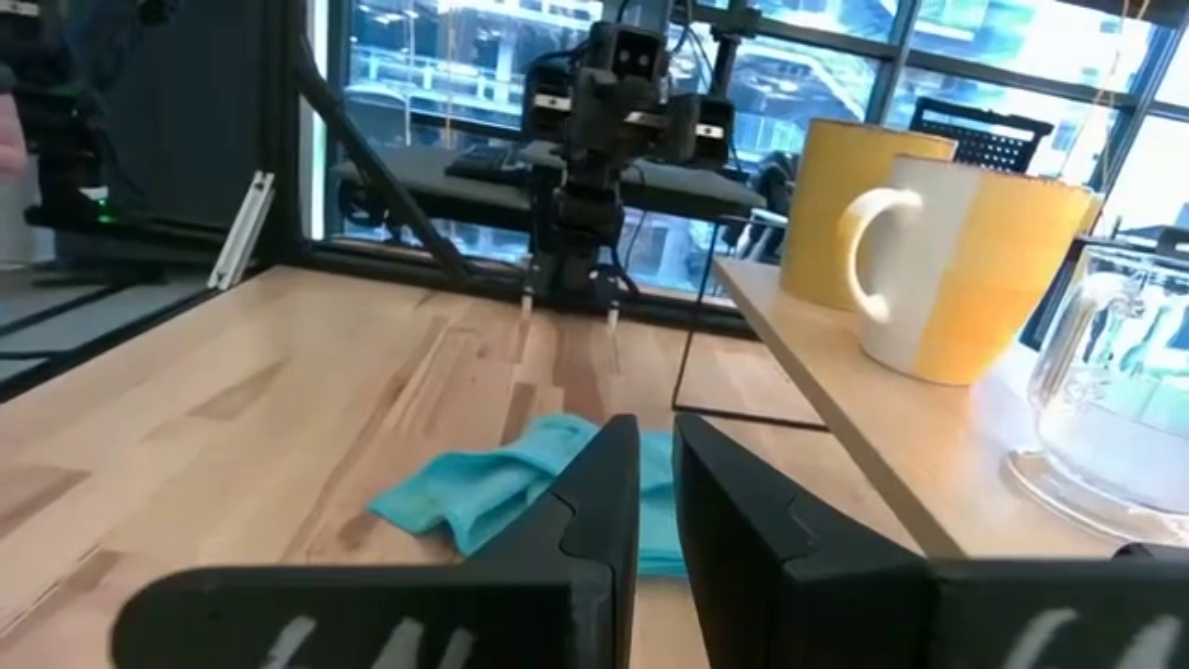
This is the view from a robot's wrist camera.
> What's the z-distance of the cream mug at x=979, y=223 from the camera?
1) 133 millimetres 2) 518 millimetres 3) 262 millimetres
3
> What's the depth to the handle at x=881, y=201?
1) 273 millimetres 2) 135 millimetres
1
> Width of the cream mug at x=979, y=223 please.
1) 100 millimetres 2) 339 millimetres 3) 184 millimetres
1
